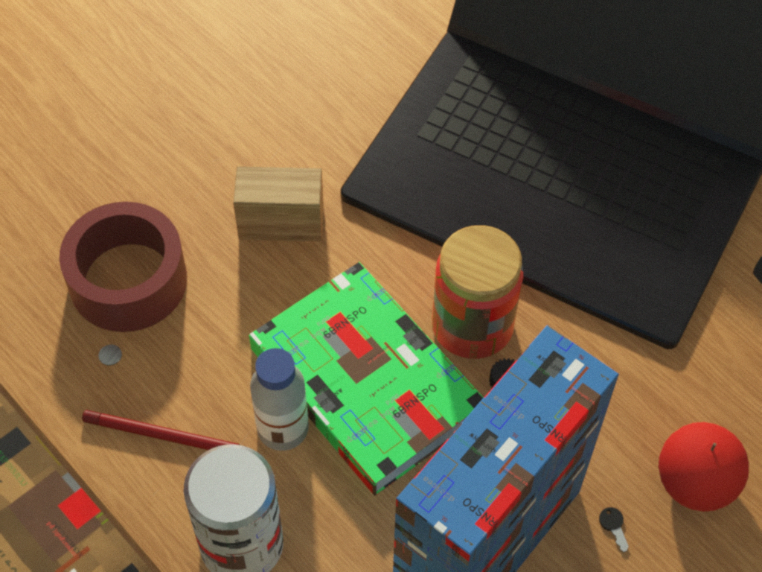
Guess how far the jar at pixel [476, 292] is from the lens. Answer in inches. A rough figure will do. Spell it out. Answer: forty-four inches
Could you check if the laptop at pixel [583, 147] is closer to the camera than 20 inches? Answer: no
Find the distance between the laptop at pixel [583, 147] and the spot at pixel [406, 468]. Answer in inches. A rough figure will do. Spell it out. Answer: fourteen inches
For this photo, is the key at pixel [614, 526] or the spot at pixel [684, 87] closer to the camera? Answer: the key at pixel [614, 526]
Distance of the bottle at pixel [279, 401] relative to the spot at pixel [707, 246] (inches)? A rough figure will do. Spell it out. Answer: seventeen inches
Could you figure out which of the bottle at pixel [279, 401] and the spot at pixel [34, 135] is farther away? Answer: the spot at pixel [34, 135]
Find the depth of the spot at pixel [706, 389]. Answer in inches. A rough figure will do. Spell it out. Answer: forty-seven inches
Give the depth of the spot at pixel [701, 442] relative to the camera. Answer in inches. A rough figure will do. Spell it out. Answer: forty-three inches
